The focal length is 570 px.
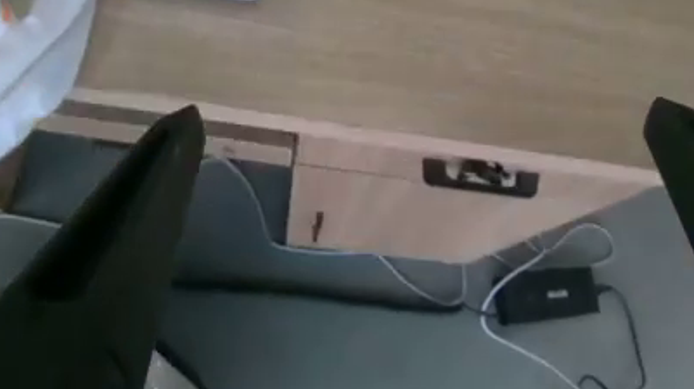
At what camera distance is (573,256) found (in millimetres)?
1166

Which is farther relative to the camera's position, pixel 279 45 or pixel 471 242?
pixel 471 242

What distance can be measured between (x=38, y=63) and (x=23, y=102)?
0.086 feet

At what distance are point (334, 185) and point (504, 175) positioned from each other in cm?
18.2

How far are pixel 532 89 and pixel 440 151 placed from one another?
0.087 metres

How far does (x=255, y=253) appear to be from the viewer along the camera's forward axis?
1071 millimetres

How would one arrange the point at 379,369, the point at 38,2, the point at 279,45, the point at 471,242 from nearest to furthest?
the point at 38,2 < the point at 279,45 < the point at 471,242 < the point at 379,369

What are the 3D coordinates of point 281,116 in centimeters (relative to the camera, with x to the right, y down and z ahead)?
(-4.4, -5.4, 39.5)

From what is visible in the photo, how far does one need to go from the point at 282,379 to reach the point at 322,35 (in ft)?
2.539

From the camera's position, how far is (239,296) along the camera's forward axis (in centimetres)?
105.4

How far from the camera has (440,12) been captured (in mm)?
431

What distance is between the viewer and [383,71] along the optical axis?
41.2 cm

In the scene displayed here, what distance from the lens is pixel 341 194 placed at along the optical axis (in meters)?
0.618

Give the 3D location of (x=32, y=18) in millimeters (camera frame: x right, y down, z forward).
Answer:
(-185, -105, 339)

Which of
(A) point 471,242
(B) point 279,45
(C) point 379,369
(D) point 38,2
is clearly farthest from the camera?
(C) point 379,369

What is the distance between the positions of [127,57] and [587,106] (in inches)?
13.36

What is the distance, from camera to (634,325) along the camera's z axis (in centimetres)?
114.6

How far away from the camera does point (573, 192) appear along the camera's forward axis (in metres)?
0.527

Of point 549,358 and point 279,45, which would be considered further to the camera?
point 549,358

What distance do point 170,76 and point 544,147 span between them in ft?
0.891

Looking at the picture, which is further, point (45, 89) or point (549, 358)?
point (549, 358)

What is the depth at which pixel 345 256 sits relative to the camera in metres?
1.103

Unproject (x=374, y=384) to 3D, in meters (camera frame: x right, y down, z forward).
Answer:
(0.054, 0.345, 1.059)
